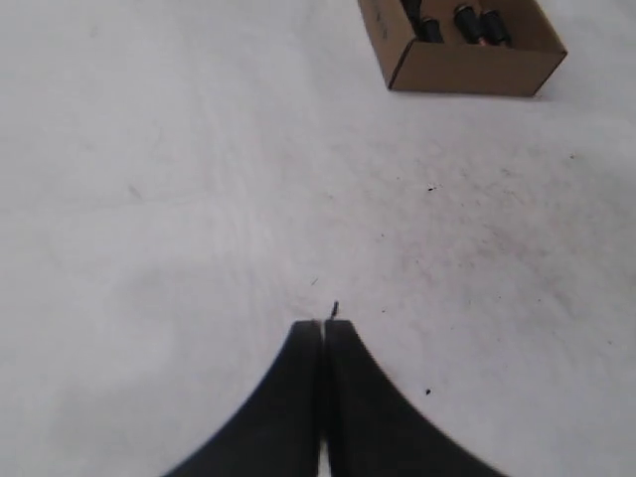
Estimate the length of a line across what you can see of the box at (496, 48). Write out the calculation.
Actual size ≈ 16.2 cm
Endpoints: (373, 48), (564, 48)
Size in the image = 564 − 373 = 191 px
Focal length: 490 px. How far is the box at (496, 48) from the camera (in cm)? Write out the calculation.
Distance from the camera = focal length × actual size / size in the image = 490 × 16.2 / 191 = 41.6 cm
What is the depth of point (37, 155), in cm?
29.0
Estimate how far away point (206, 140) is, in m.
0.326
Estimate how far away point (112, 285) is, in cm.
26.1
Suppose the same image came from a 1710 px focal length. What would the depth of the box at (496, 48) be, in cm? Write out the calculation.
Distance from the camera = focal length × actual size / size in the image = 1710 × 16.2 / 191 = 145.0 cm
